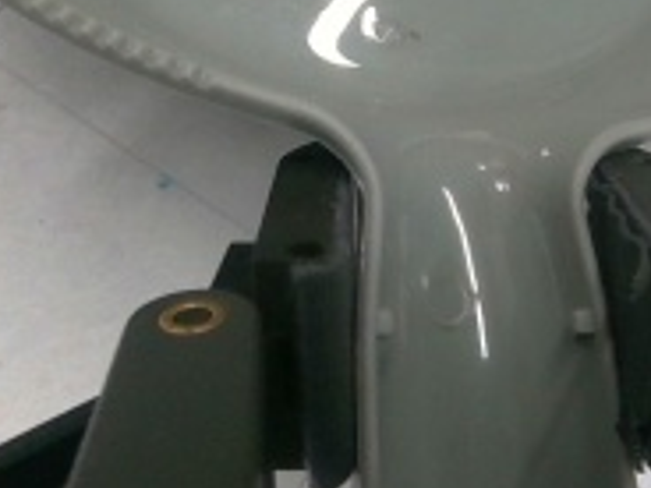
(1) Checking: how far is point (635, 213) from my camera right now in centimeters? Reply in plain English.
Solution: Approximately 8.6 cm.
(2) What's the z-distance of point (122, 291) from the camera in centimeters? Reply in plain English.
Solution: I'd say 13.5 cm.
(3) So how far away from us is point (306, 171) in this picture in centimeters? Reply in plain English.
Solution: It's roughly 10.2 cm from the lens.
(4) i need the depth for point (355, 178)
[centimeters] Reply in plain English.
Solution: Looks like 10.0 cm.
